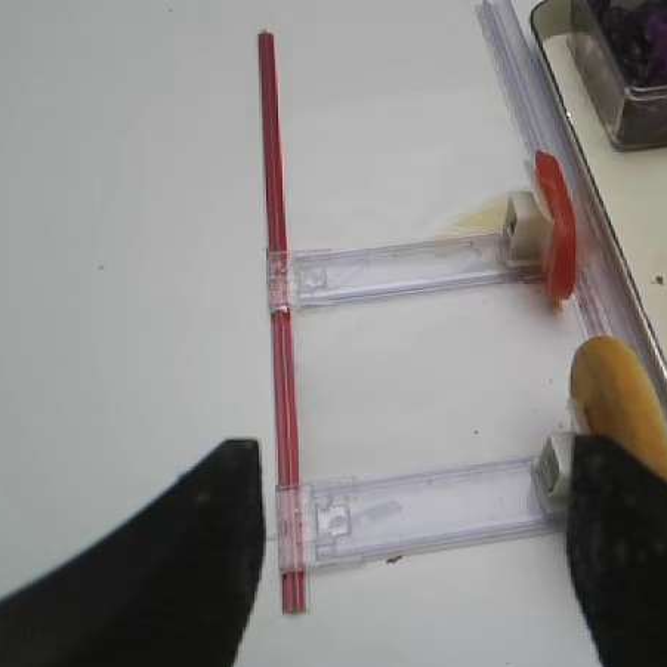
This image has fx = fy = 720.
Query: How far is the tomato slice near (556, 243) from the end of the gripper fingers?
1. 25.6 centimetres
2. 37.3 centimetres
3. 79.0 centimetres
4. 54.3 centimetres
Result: 1
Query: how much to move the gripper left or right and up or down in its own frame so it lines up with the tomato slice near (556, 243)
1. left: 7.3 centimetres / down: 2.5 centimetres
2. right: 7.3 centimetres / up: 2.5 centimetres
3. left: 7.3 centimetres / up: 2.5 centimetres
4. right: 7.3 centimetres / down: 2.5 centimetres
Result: 4
